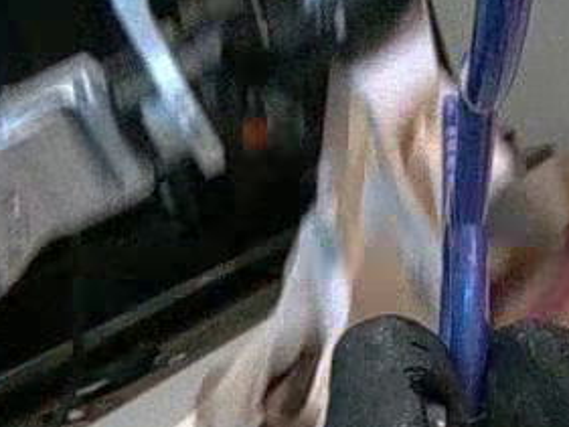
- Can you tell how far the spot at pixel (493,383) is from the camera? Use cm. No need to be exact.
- Somewhere near 8 cm.
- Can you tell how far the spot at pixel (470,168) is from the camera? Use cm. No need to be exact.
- Somewhere near 10 cm.
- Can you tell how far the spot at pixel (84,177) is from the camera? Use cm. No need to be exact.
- Somewhere near 36 cm.
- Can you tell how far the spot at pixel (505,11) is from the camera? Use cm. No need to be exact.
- Somewhere near 8 cm.
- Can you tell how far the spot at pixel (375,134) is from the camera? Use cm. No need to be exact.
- Somewhere near 32 cm.
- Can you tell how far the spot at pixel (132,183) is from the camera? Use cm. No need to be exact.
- Somewhere near 37 cm.
